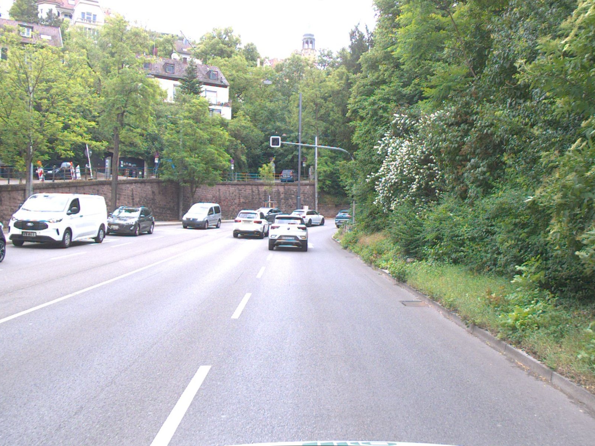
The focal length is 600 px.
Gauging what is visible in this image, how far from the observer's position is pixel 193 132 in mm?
56067

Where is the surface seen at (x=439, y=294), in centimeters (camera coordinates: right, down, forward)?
(264, 126, 1106)

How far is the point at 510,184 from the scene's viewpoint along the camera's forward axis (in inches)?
487

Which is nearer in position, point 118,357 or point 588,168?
point 588,168

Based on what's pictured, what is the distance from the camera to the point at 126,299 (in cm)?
1126

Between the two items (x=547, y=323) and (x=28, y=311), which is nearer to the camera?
(x=547, y=323)

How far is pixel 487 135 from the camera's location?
43.9 ft

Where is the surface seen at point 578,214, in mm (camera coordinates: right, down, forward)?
(3112, -94, 6540)

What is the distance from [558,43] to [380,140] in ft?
60.2

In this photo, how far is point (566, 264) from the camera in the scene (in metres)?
8.17

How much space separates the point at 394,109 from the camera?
20.8 meters

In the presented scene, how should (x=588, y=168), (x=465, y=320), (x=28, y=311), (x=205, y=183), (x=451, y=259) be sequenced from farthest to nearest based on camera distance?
(x=205, y=183) → (x=451, y=259) → (x=28, y=311) → (x=465, y=320) → (x=588, y=168)

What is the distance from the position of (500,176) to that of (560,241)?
5.30 metres

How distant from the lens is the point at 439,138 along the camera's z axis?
603 inches

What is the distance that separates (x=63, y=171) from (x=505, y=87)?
43731mm

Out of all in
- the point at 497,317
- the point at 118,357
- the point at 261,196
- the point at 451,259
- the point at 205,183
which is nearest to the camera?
the point at 118,357

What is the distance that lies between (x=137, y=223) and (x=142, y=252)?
9898 mm

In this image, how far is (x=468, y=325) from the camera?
884 centimetres

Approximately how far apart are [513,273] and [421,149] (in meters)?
9.75

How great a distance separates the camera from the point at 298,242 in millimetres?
26093

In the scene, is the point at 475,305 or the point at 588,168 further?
the point at 475,305

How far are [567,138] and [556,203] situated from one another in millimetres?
1687

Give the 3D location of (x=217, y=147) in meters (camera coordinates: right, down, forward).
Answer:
(-7.38, -6.62, 55.67)
